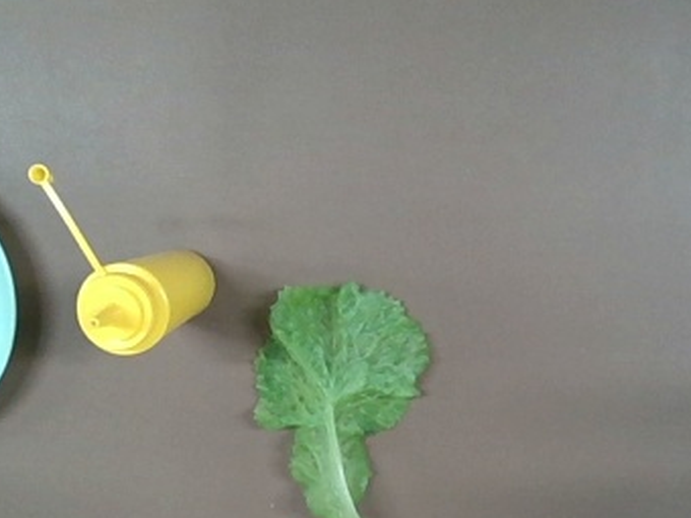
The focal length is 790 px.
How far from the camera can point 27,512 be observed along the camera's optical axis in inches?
21.71

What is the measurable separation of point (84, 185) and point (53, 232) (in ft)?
0.126

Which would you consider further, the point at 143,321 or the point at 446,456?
the point at 446,456

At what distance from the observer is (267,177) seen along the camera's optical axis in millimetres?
535

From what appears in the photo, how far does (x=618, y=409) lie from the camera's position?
0.537 metres

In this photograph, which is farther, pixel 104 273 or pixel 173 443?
pixel 173 443

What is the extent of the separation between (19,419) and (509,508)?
0.353 meters

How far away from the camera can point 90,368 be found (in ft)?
1.788

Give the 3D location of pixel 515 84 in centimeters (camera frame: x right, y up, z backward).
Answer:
(11.1, 11.3, -52.8)

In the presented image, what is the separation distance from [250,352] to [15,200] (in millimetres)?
189

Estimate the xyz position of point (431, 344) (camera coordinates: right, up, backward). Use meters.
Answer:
(0.059, -0.059, -0.538)

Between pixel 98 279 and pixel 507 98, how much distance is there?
0.289m

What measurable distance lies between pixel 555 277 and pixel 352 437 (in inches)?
6.93

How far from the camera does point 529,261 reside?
21.01 inches

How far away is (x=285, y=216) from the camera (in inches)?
21.12

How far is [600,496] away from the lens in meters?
0.540

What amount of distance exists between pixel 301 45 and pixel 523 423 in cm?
29.5

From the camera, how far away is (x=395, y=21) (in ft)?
1.731

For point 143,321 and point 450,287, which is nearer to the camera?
point 143,321

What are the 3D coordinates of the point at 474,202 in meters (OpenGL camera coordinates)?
(0.086, 0.037, -0.533)

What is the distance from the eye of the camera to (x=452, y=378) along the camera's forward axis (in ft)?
1.769
